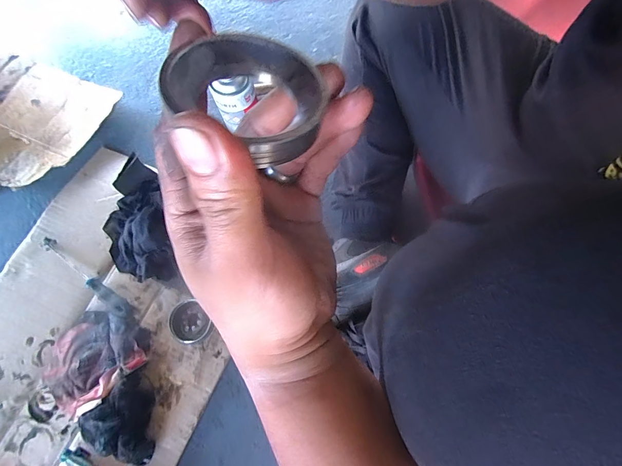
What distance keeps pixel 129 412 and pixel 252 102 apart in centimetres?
50.2

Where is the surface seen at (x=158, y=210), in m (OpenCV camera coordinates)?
(-0.281, -0.041, 0.607)

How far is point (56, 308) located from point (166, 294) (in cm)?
19.1

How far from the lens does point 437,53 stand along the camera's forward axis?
1.432ft

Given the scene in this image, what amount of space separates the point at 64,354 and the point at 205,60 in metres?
0.613

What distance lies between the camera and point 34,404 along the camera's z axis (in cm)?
53.0

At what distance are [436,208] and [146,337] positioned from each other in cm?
52.8

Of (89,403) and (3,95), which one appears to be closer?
(89,403)

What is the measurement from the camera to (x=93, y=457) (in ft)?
1.657

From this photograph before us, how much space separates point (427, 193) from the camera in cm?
54.9

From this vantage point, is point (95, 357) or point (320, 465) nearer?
point (320, 465)

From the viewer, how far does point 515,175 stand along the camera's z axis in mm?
329

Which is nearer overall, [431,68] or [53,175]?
[431,68]

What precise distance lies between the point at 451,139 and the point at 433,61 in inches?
4.26

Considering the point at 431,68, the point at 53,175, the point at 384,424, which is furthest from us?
the point at 53,175

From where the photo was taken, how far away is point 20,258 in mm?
589

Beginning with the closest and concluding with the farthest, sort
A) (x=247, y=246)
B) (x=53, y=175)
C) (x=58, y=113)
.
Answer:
1. (x=247, y=246)
2. (x=53, y=175)
3. (x=58, y=113)

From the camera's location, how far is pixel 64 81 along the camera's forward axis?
2.335ft

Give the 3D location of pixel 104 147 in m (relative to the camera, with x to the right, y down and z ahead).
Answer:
(-0.417, -0.174, 0.663)

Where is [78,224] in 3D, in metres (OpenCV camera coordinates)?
(-0.433, -0.017, 0.610)

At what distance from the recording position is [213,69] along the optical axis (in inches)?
5.33

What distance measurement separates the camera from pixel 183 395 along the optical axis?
1.745ft
